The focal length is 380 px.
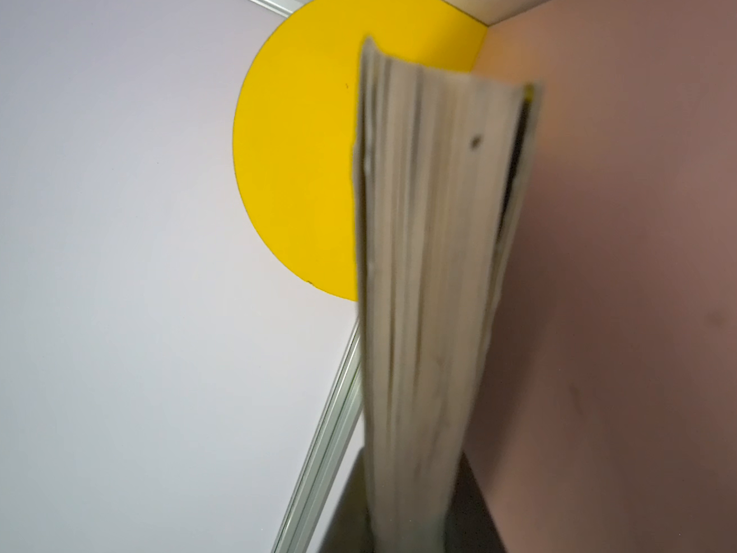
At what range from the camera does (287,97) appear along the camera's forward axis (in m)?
0.238

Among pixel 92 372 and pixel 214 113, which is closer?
pixel 214 113

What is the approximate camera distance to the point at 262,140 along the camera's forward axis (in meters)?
0.246

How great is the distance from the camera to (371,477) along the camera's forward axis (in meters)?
0.066

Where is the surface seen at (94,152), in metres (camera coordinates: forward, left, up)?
(0.332, 0.224, 0.097)

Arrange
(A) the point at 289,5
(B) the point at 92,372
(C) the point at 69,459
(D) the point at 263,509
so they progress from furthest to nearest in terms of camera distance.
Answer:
(D) the point at 263,509 > (C) the point at 69,459 > (B) the point at 92,372 > (A) the point at 289,5

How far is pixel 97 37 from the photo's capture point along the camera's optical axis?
0.996ft

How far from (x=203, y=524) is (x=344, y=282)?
1.211 ft

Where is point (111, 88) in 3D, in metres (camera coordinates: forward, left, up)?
(0.317, 0.203, 0.142)

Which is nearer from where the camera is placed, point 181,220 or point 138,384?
point 181,220

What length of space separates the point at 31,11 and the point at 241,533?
0.521 m

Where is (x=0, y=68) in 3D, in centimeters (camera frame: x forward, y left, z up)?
(30.5, 27.5, 14.8)

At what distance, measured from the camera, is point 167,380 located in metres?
0.413

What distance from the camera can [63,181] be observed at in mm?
338

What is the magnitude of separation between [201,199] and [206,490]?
0.312 meters

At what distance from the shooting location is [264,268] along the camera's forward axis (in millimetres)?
384

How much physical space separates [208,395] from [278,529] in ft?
0.640

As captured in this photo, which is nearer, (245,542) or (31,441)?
(31,441)

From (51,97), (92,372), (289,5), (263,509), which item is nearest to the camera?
(289,5)

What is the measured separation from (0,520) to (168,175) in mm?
386

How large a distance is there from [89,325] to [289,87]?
0.296 metres

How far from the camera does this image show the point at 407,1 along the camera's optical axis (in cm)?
22.2

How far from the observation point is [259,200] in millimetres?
260
